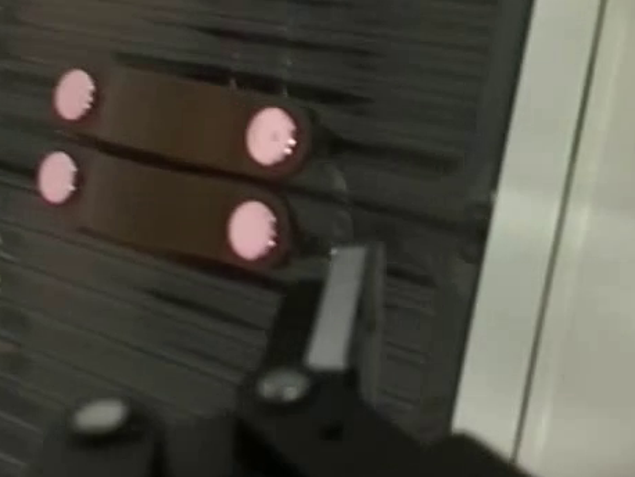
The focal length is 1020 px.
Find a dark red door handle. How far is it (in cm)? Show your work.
Pixel: (196, 124)
Edges: (173, 160), (190, 80)
Size in the image = sqrt((190 - 173)^2 + (160 - 80)^2) = 82 px
Real size: about 2.3 cm
Distance = focal length * real size / size in the image = 1020 * 2.3 / 82 = 28.6 cm
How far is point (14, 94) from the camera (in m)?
0.328
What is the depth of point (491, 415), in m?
0.230
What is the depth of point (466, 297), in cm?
23.9
